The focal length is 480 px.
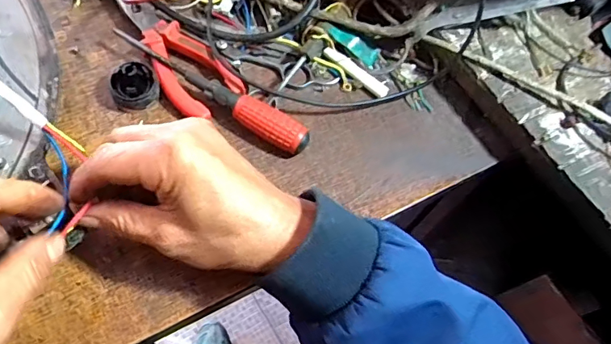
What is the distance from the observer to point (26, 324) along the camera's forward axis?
0.913 ft

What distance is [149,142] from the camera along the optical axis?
0.809ft

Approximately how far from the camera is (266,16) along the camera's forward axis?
41.1 cm

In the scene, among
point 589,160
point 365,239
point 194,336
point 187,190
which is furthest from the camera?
point 194,336

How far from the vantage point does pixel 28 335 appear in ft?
0.905

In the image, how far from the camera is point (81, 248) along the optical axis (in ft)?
0.987

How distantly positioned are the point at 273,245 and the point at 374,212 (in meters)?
0.111

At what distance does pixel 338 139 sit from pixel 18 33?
9.56 inches

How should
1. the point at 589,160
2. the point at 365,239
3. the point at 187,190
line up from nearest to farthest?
the point at 187,190 < the point at 365,239 < the point at 589,160

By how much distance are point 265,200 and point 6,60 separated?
0.701ft

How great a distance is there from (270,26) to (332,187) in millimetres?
153

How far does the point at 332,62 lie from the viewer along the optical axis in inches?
15.60

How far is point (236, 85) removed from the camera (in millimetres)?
368

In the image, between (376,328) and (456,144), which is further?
(456,144)

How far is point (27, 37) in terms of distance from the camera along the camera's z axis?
1.084ft

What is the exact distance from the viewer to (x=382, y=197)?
357mm

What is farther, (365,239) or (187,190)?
(365,239)

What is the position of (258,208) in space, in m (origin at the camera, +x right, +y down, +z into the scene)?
(-0.027, 0.021, 0.263)

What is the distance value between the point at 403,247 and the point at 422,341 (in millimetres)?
54

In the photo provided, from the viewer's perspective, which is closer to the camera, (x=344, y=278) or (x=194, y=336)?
(x=344, y=278)

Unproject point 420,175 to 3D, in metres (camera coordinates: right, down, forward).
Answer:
(0.085, 0.004, 0.369)

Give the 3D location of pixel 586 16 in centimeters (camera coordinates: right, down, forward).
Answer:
(21.3, -11.7, 40.2)

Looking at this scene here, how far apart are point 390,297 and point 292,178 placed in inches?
4.87
